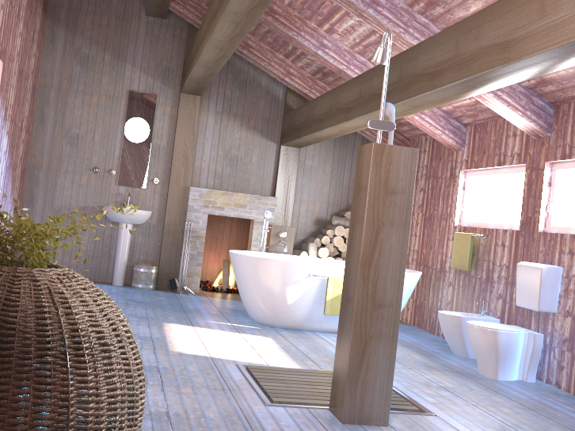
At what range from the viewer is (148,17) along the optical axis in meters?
8.75

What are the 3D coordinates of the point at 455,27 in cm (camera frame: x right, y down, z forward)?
(106, -119, 442)

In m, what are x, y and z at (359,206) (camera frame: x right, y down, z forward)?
(0.39, -0.05, 3.81)

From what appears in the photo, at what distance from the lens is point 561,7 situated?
3.33 m

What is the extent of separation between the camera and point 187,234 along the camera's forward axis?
8551 mm

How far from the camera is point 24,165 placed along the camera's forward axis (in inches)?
323

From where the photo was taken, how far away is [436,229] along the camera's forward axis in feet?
25.5

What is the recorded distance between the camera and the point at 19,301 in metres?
2.15

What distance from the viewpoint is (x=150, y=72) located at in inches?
345

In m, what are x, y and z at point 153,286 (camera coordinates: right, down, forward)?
(-1.62, 0.85, 8.47)

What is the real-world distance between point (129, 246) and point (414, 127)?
12.2 ft

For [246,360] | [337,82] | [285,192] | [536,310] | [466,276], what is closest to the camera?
[246,360]

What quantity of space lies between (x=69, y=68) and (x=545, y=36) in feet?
21.4

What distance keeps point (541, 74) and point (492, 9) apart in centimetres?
47

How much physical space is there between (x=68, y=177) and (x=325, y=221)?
3.33 meters

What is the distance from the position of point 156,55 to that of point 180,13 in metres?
0.76

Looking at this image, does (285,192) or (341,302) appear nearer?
(341,302)

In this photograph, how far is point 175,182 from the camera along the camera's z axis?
8.78 metres

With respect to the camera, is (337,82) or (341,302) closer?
(341,302)

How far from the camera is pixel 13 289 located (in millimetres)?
2173

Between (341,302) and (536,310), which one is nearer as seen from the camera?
(341,302)

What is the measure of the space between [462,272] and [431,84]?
288 centimetres

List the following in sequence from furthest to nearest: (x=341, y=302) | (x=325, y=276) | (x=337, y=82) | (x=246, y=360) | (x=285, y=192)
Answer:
(x=285, y=192) → (x=337, y=82) → (x=325, y=276) → (x=246, y=360) → (x=341, y=302)
